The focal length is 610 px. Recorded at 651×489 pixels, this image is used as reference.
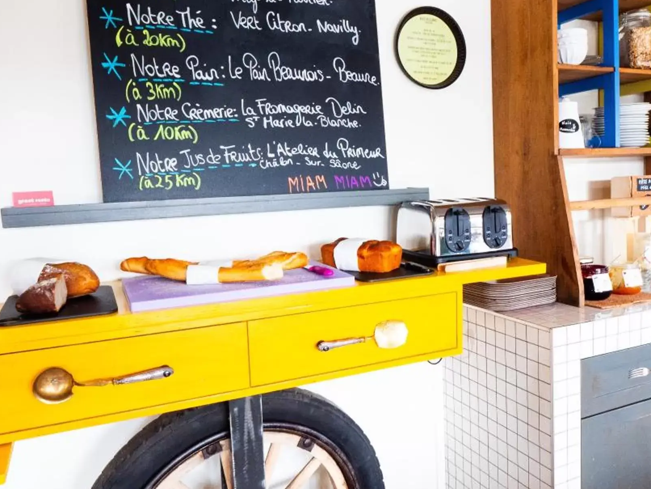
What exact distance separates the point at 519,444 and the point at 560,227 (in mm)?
684

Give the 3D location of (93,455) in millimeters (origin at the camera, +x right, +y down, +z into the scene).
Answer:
(-631, 582, 1766)

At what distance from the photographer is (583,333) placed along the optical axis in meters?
1.63

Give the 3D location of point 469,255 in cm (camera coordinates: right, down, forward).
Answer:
(41, 3, 170)

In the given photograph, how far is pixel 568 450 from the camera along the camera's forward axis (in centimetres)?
166

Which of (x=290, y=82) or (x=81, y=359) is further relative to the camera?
(x=290, y=82)

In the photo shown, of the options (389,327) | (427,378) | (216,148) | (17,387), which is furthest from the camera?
(427,378)

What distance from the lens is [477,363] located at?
1.97 m

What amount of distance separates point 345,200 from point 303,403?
0.63 metres

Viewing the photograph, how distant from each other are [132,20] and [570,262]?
146 centimetres

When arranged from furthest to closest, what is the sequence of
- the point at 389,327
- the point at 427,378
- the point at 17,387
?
the point at 427,378 > the point at 389,327 > the point at 17,387

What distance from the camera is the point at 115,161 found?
169 centimetres

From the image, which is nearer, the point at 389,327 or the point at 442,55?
the point at 389,327

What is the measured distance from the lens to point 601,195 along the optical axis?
2.34 m

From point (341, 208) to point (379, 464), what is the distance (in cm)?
82

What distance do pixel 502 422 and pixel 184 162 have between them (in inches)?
48.3

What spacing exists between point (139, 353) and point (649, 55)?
186 centimetres

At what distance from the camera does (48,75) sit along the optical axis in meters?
1.65

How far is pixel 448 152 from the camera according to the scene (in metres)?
2.10

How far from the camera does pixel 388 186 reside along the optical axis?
2002mm

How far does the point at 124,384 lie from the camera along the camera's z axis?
1.30m

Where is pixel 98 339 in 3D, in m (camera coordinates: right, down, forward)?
(-0.45, 0.19, 1.28)

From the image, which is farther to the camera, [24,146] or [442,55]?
[442,55]
